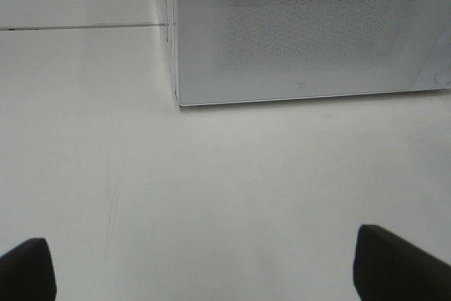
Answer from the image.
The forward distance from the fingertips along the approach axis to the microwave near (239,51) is 0.404 meters.
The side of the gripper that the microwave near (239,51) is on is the right.
